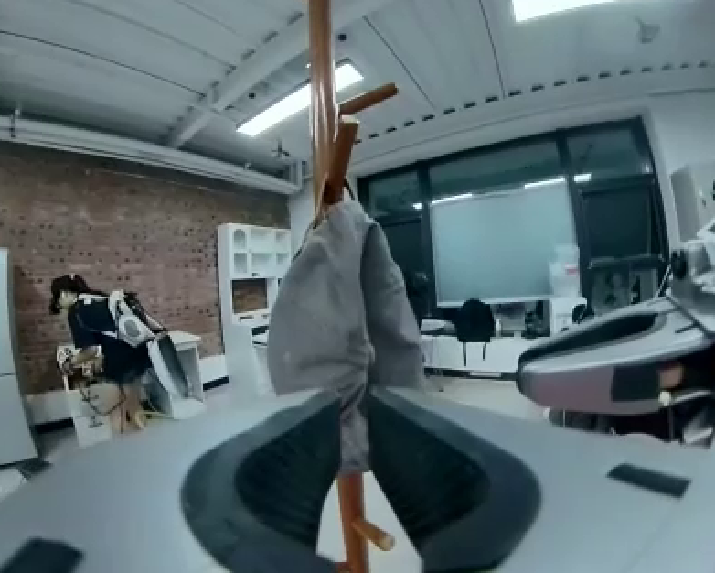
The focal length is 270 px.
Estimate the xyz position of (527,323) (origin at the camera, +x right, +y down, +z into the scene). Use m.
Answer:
(1.793, 0.415, 2.666)

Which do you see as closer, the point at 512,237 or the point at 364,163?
the point at 512,237

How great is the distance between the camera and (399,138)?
110.90 inches

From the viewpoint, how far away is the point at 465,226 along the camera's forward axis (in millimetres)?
2983

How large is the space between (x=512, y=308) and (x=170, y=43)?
3.815 m

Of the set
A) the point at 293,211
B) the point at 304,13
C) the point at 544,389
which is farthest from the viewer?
the point at 293,211

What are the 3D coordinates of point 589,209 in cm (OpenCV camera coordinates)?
(239.7, -73.0, 227.8)

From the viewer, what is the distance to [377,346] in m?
0.229

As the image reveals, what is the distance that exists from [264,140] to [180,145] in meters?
0.916

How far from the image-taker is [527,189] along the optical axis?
2.595m

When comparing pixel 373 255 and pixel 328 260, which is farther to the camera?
pixel 373 255

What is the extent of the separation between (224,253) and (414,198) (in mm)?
2342

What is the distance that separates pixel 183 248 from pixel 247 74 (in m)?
1.879

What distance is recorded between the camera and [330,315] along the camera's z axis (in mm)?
176

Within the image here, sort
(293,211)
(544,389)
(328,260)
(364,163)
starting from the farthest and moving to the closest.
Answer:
(293,211)
(364,163)
(328,260)
(544,389)

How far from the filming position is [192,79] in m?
1.577

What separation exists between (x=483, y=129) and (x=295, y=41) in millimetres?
2019

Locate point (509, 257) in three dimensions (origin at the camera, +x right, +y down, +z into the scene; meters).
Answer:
(1.657, -0.294, 2.778)

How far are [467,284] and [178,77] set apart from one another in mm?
3420

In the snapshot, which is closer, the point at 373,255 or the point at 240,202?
the point at 373,255

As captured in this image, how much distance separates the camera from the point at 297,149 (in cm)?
309.6

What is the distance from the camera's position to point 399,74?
1861 mm

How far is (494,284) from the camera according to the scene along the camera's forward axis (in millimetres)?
2882
